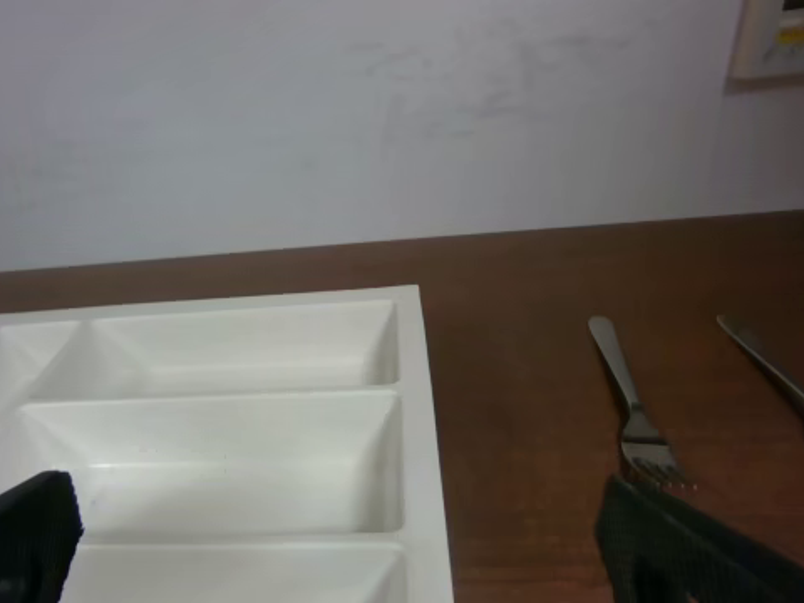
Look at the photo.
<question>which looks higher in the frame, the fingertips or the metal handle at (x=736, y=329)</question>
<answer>The metal handle at (x=736, y=329)</answer>
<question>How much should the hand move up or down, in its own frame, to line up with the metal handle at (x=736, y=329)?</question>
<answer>0.115 meters down</answer>
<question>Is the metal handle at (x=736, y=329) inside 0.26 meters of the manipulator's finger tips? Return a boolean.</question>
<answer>False</answer>
